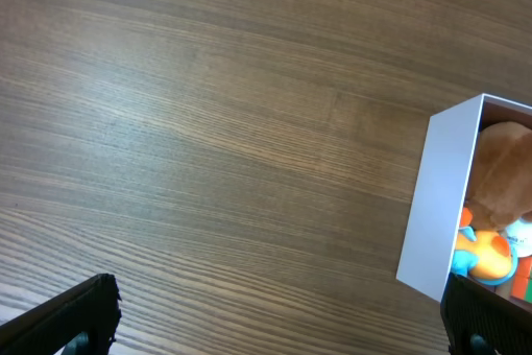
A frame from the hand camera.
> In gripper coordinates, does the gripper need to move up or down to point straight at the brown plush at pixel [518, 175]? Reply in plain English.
In the gripper frame, pointing straight at the brown plush at pixel [518, 175] requires the gripper to move down.
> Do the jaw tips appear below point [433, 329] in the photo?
No.
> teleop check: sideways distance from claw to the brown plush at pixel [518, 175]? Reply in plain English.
Measured sideways from the fingers, the position of the brown plush at pixel [518, 175] is 9in to the right.
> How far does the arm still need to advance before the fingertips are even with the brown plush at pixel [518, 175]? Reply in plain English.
Projected onto the approach axis, the distance from the fingertips to the brown plush at pixel [518, 175] comes to 8in.
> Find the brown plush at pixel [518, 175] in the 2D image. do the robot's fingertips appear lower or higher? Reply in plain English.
The robot's fingertips are lower in the 2D image.
